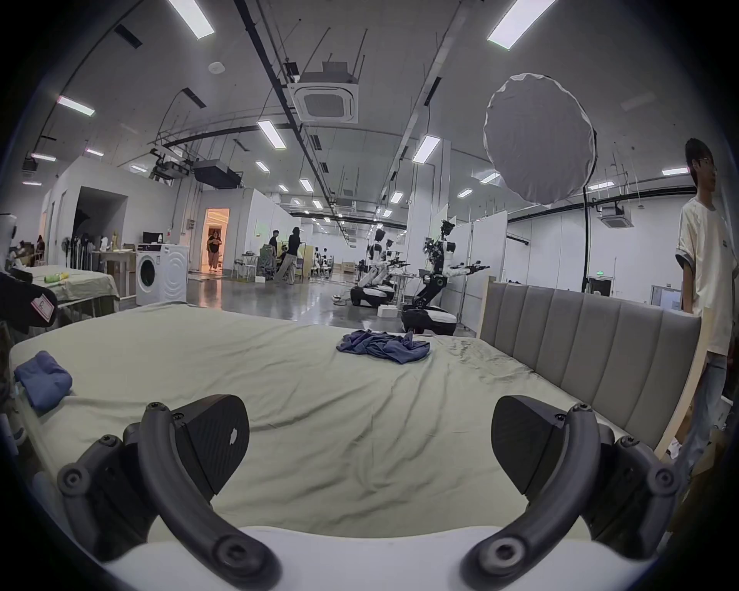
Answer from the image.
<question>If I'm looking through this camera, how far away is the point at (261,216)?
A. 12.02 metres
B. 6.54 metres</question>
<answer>B</answer>
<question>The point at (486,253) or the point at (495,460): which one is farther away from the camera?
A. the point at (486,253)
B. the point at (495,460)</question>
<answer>A</answer>
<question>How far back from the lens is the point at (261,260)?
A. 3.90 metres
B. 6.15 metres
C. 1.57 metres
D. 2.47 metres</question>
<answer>B</answer>
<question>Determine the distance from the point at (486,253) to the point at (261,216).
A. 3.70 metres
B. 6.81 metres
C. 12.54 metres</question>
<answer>B</answer>
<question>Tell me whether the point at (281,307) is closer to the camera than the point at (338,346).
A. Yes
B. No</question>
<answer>B</answer>
